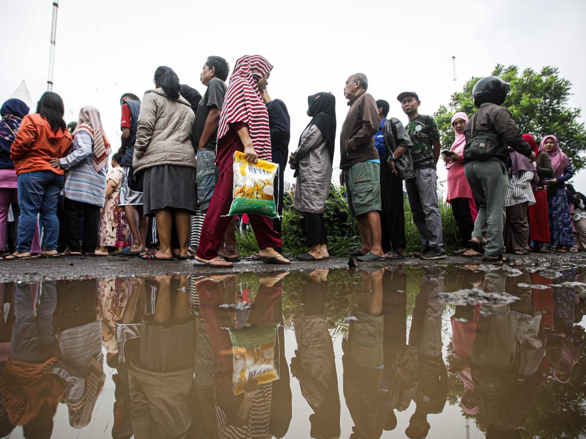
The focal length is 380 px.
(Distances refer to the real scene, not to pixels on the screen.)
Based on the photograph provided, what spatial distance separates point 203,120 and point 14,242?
13.0ft

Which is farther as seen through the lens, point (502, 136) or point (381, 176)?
point (381, 176)

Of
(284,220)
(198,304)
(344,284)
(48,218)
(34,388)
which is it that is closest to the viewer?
(34,388)

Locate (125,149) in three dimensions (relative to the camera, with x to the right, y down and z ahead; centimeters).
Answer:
(-198, -83, 443)

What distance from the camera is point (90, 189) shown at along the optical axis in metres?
4.76

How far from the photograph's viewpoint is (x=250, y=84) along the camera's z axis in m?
3.26

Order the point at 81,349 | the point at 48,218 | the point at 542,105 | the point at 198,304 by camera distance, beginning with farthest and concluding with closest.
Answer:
the point at 542,105 > the point at 48,218 > the point at 198,304 > the point at 81,349

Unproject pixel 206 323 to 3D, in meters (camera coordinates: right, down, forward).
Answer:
(-0.30, 0.35, 1.28)

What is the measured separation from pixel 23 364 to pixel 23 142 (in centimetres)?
393

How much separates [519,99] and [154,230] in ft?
64.3

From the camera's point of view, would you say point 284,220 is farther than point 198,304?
Yes

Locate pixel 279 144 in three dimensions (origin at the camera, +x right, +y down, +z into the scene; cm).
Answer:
(-16, -82, 415)

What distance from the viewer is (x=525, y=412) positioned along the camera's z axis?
665 millimetres

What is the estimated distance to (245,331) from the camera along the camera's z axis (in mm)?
1183

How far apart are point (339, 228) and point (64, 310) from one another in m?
4.29

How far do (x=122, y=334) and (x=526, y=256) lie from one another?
4.93 meters

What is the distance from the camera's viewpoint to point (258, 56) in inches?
131

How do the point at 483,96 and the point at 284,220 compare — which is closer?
the point at 483,96

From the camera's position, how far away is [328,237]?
5.32 m

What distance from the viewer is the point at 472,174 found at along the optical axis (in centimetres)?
403

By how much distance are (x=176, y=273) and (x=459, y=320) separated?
1.98m

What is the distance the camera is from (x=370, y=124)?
3.89 metres

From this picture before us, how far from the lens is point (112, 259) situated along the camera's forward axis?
4.27m
